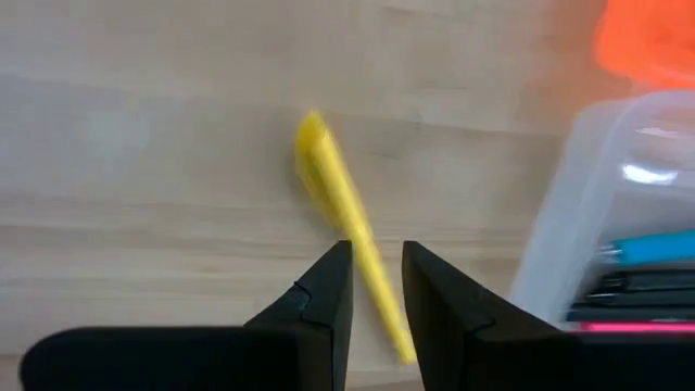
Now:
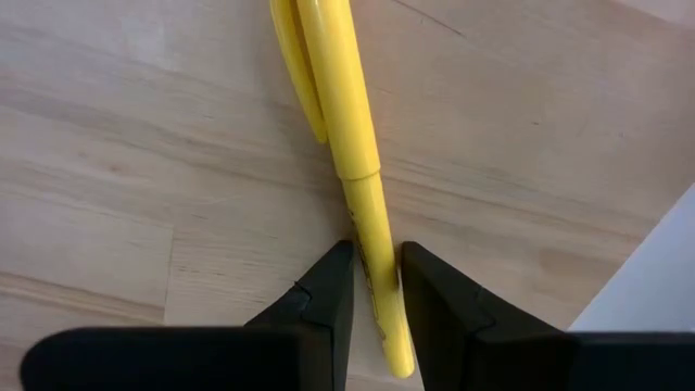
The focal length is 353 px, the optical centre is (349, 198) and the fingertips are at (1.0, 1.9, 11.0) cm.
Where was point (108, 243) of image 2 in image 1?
[212, 316]
